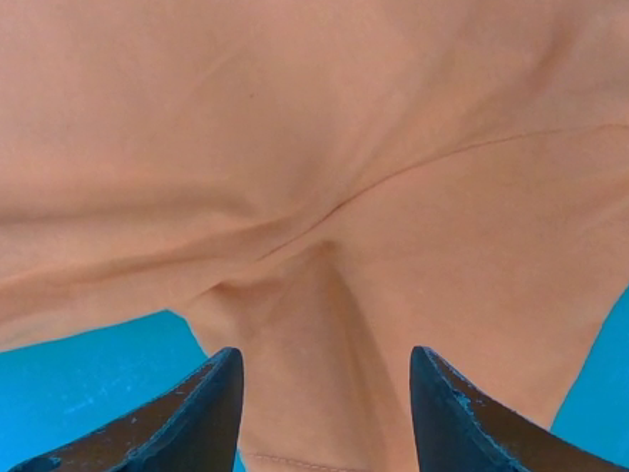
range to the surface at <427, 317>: 21.0 cm
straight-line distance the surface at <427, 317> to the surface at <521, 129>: 7.6 cm
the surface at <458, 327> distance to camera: 20.9 cm
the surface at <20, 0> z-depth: 21.7 cm
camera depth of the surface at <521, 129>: 19.5 cm
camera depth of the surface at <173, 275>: 21.4 cm
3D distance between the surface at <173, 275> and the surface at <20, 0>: 11.6 cm
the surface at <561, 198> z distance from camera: 19.7 cm
